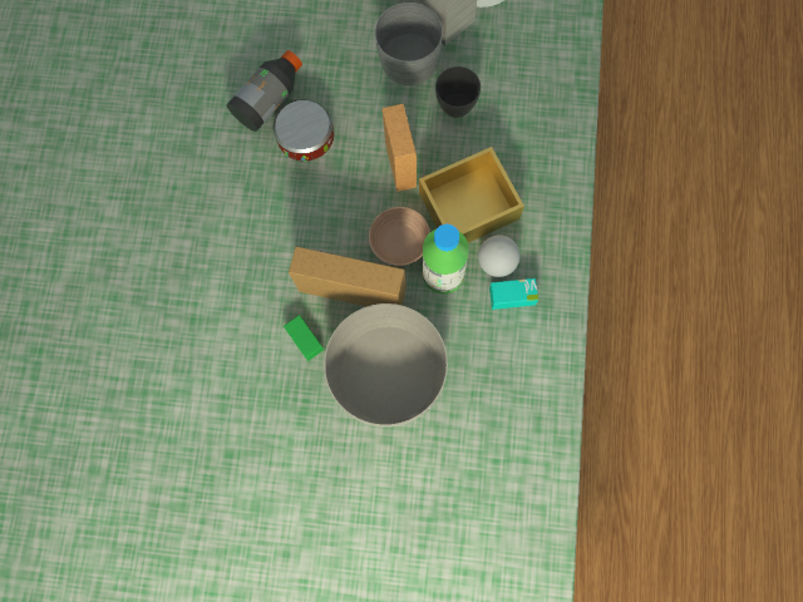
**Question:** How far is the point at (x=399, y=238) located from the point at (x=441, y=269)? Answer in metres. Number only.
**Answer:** 0.147

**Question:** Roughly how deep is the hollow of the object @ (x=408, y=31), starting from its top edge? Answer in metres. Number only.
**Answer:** 0.069

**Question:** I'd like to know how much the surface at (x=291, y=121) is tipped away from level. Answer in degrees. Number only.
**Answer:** 0

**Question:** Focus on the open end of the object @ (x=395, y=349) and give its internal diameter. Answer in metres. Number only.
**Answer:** 0.152

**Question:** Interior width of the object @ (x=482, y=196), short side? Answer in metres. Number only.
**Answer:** 0.087

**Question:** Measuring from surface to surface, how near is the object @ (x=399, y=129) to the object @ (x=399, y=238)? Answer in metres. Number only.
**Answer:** 0.032

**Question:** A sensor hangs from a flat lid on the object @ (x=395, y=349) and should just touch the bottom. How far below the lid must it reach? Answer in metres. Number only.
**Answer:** 0.076

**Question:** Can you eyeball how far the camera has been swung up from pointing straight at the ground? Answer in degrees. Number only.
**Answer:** 15

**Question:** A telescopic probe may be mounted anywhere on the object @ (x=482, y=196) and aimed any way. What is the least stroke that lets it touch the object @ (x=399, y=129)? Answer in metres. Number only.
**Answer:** 0.010

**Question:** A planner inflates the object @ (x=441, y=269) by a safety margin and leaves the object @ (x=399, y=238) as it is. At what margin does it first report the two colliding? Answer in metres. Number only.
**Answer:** 0.006

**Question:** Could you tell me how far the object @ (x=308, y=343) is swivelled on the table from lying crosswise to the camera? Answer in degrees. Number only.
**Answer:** 54

